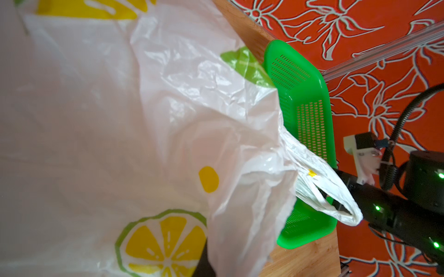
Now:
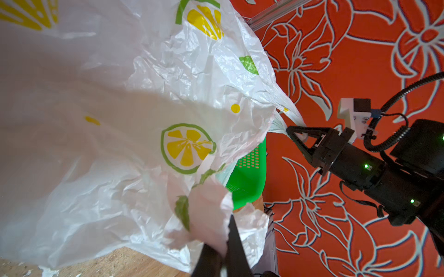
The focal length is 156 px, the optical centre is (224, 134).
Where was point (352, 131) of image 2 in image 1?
moved
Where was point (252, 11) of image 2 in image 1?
[327, 65]
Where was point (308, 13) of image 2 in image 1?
[392, 66]
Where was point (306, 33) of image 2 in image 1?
[390, 83]
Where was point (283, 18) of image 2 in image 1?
[361, 69]
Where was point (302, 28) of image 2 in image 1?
[384, 79]
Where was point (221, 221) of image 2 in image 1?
moved
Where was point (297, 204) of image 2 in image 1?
[386, 268]
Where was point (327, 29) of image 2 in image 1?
[417, 80]
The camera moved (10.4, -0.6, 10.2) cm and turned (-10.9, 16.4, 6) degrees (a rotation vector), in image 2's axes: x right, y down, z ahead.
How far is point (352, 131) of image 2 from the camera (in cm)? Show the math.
Match in image 1: it moved, so can't triangulate
Estimated depth ~ 27.5 cm
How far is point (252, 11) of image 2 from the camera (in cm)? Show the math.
Match in image 1: (327, 65)
Lens distortion: small, but non-square pixels can throw off triangulation
Estimated depth ~ 57.8 cm
